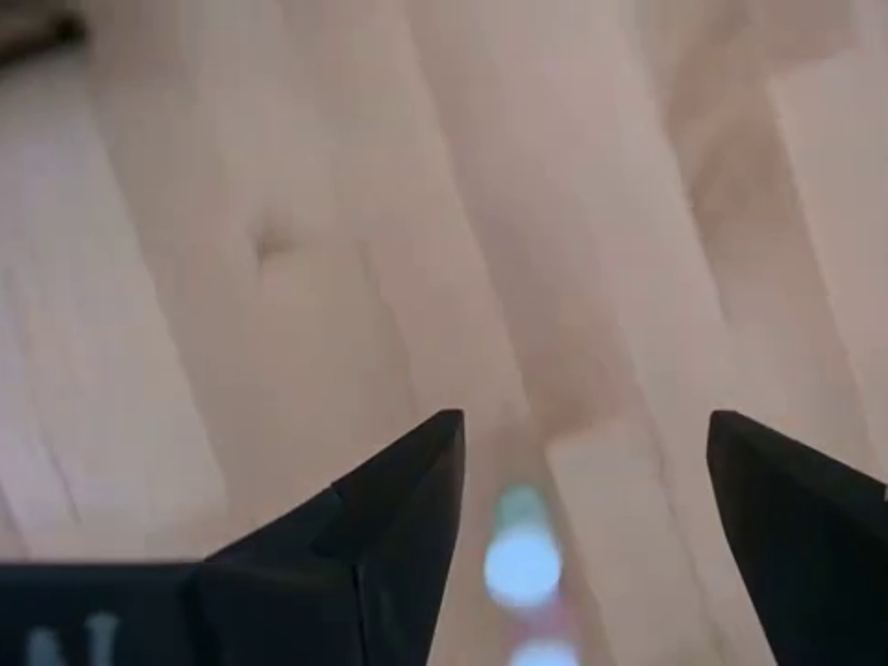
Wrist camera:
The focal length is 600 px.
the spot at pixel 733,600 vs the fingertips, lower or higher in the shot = lower
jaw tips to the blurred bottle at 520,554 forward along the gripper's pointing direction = 7 centimetres
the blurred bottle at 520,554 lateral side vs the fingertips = left
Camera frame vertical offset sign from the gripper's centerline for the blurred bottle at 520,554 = down
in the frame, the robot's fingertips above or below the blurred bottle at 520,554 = above
